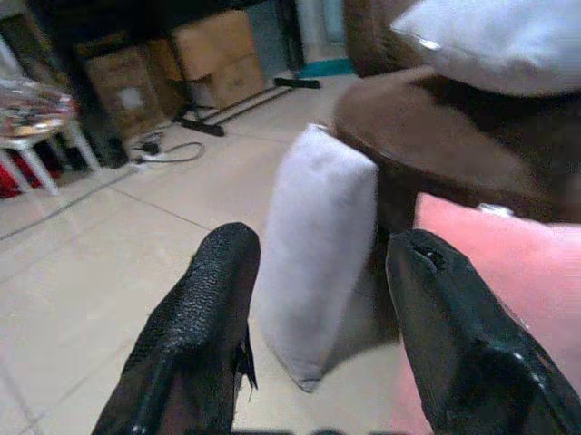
Identify whichever of the spot at (x=559, y=227) and the spot at (x=335, y=159) lies farther from the camera. spot at (x=335, y=159)
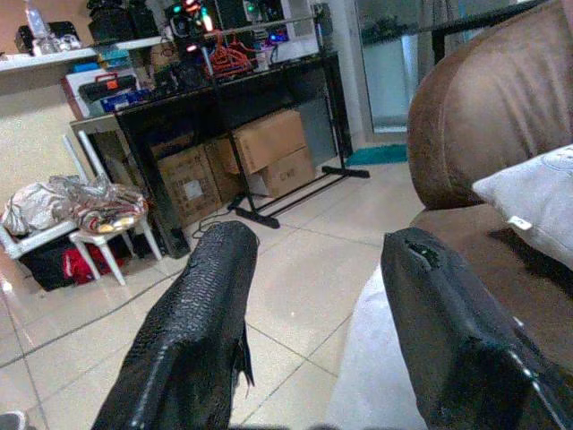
Identify whichever of the spot at (x=451, y=77) and the spot at (x=299, y=373) lies farther from the camera. spot at (x=299, y=373)
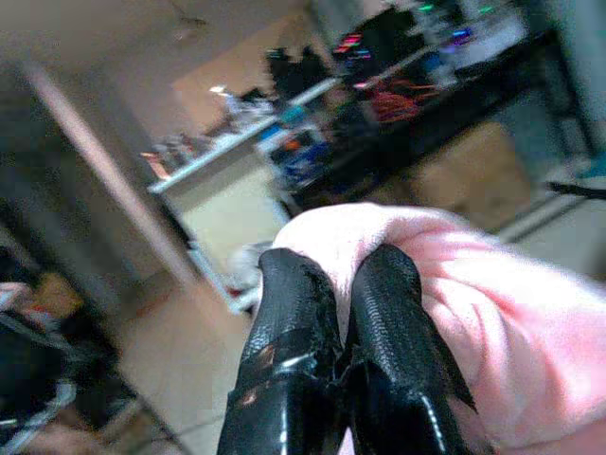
Identify whichever of the spot at (x=563, y=319) and the spot at (x=408, y=277) lies farther from the camera. spot at (x=563, y=319)
